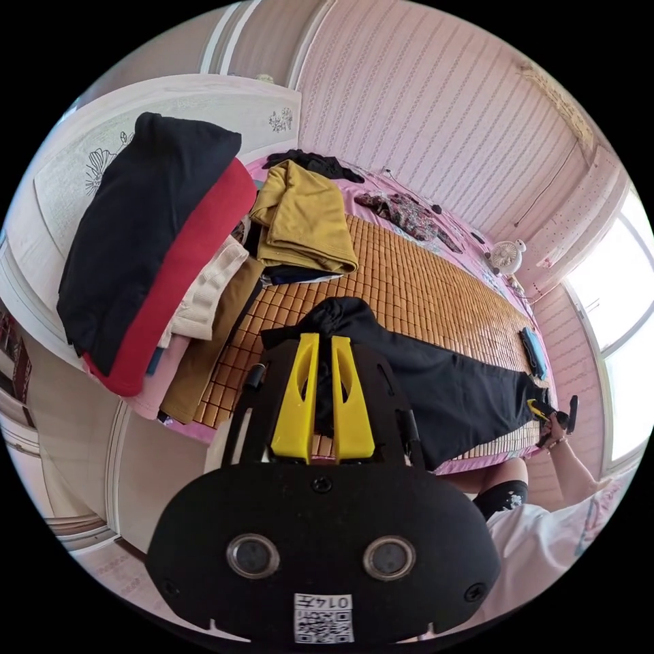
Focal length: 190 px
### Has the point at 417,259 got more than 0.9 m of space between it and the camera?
no

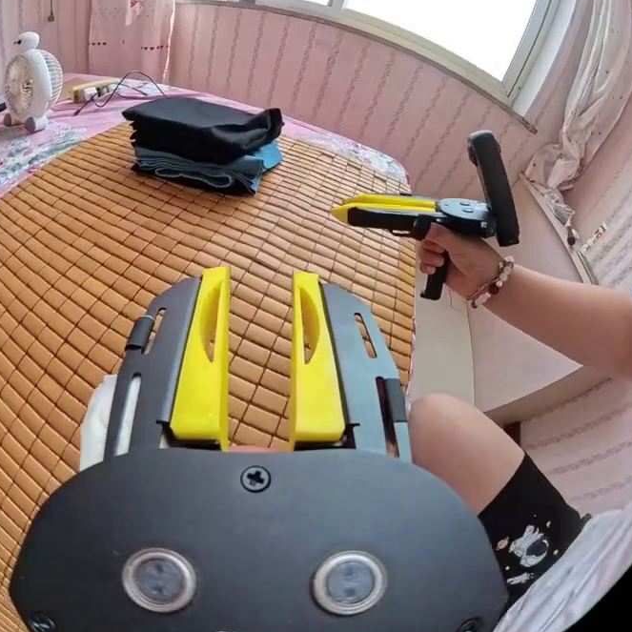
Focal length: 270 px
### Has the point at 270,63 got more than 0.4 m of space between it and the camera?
yes

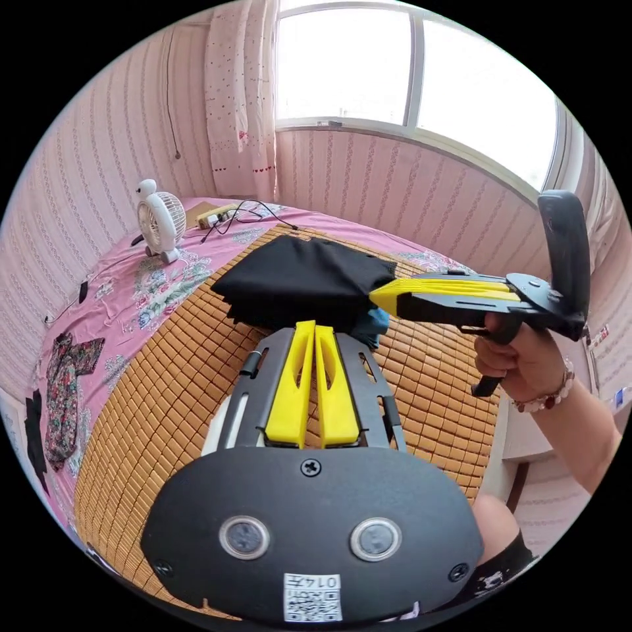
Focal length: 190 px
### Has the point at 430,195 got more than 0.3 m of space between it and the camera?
yes

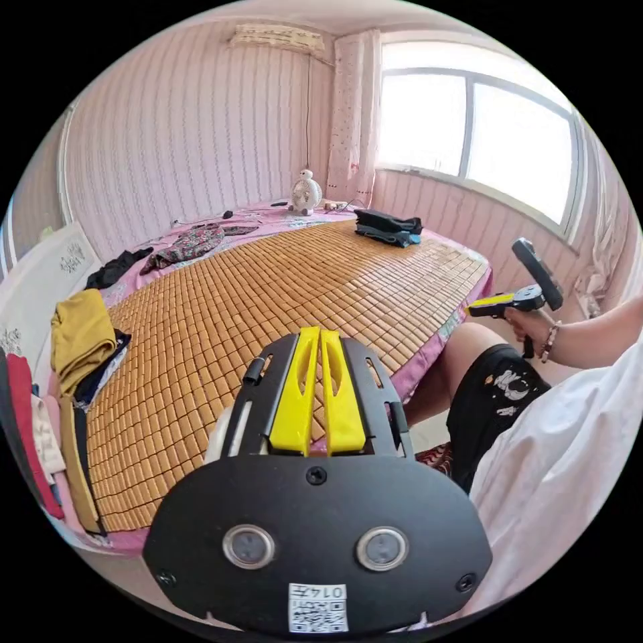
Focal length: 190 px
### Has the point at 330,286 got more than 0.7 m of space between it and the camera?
no

